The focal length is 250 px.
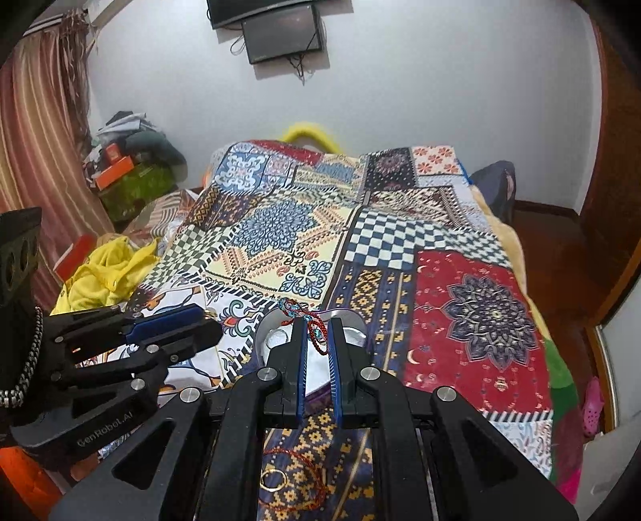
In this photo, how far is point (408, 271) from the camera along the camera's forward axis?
0.886 ft

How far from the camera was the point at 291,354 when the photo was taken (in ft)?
0.30

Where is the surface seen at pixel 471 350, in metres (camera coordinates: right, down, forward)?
(0.141, 0.075, 0.178)

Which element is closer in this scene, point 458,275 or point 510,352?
point 510,352

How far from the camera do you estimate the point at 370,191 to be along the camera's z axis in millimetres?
584

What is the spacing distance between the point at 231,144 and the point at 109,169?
109.6cm

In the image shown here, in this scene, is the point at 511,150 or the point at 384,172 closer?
the point at 384,172

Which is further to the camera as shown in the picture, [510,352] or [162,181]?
[162,181]

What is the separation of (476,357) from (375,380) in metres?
0.16

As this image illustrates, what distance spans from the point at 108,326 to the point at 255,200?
0.46m

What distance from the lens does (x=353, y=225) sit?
331 mm

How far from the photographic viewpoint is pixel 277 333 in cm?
21.6

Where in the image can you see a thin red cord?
(296, 455)

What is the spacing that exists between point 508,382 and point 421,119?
134.6cm

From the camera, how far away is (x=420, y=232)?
329 millimetres

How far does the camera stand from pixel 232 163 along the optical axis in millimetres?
604

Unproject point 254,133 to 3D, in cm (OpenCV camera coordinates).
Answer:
(-34.9, -79.1, 130.7)

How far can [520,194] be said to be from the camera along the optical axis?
1.19 metres
